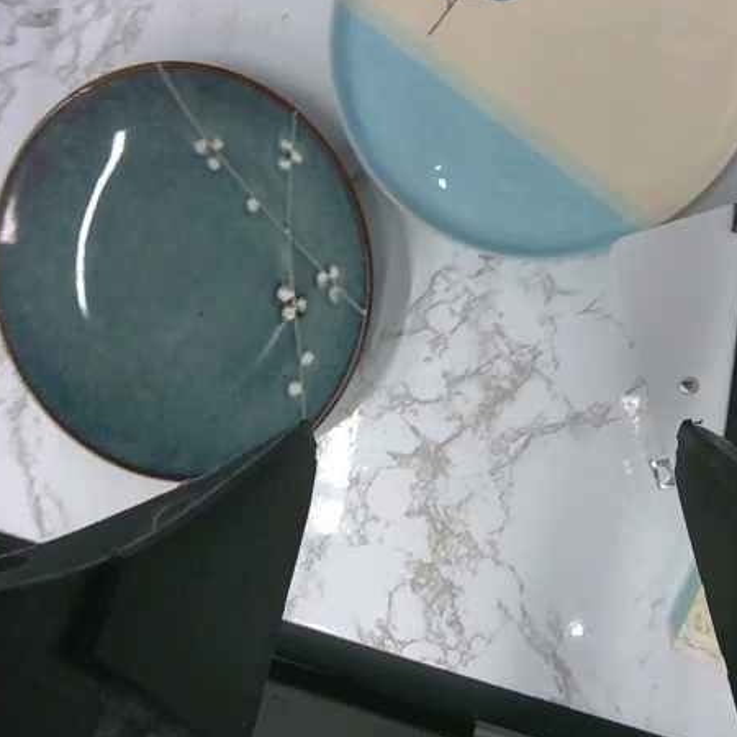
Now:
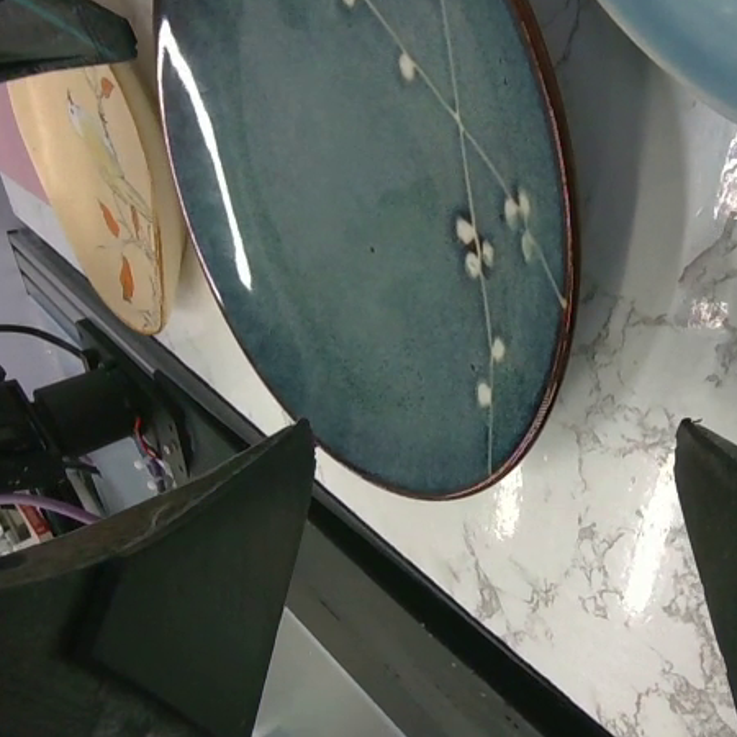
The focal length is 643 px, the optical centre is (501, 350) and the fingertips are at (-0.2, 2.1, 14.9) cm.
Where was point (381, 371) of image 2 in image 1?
[195, 400]
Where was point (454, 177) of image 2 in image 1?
[280, 264]
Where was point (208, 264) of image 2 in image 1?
[10, 336]
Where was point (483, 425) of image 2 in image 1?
[296, 406]
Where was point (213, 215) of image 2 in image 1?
[28, 297]
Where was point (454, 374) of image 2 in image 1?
[267, 385]
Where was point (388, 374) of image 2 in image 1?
[203, 400]
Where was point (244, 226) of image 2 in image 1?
[62, 306]
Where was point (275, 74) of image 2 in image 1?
[129, 200]
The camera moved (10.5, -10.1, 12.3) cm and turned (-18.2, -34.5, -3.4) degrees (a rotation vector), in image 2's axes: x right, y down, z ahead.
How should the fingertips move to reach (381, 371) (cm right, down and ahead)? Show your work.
Same point in image 1: (195, 400)
Lens distortion: small
Corrected for the turn = (195, 400) rotated by (18.2, 34.5, 3.4) degrees = (608, 185)
Parallax in x = 608 - 381 = 227 px
Pixels from centre = 608 - 501 = 107 px
Depth = (focal length * move right - pixels from centre * move ahead) / parallax = (643 * 10.5 - 107 * 12.3) / 227 = (6751.5 - 1316.1) / 227 = 5435.4 / 227 = 23.9 cm
Right of the camera = (x - centre x) * depth / focal length = (381 - 501) * 23.9 / 643 = -4.5 cm
Down from the camera = (y - centre y) * depth / focal length = (371 - 350) * 23.9 / 643 = 0.8 cm
From the fingertips = (right, down, depth) - fingertips = (-4.5, 0.8, 23.9) - (-0.2, 2.1, 14.9) = (-4.3, -1.3, 9.0) cm
Between the fingers? no
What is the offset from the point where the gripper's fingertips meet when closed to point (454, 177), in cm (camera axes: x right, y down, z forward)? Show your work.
Same point in image 1: (280, 264)
Lens distortion: small
Corrected for the turn = (280, 264) rotated by (18.2, 34.5, 3.4) degrees = (694, 34)
Parallax in x = 694 - 454 = 240 px
Pixels from centre = 694 - 501 = 193 px
Depth = (focal length * move right - pixels from centre * move ahead) / parallax = (643 * 10.5 - 193 * 12.3) / 240 = (6751.5 - 2373.9) / 240 = 4377.6 / 240 = 18.2 cm
Right of the camera = (x - centre x) * depth / focal length = (454 - 501) * 18.2 / 643 = -1.3 cm
Down from the camera = (y - centre y) * depth / focal length = (177 - 350) * 18.2 / 643 = -4.9 cm
From the fingertips = (right, down, depth) - fingertips = (-1.3, -4.9, 18.2) - (-0.2, 2.1, 14.9) = (-1.1, -7.0, 3.3) cm
Between the fingers? no
